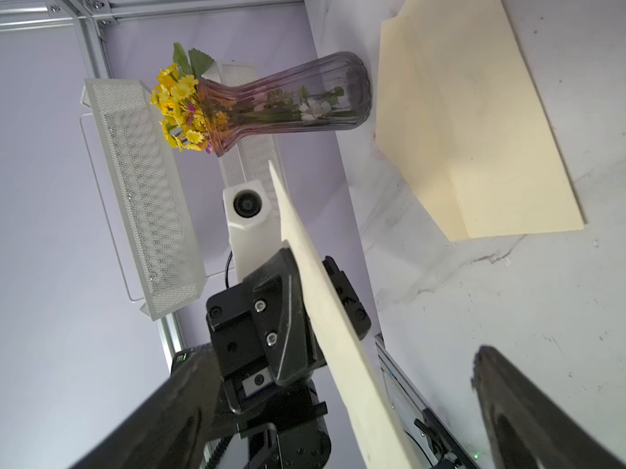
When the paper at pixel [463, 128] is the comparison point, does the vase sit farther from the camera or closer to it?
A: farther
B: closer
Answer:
A
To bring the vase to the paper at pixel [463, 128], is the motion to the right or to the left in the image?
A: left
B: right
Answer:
B
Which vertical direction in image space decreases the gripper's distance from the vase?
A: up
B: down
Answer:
A
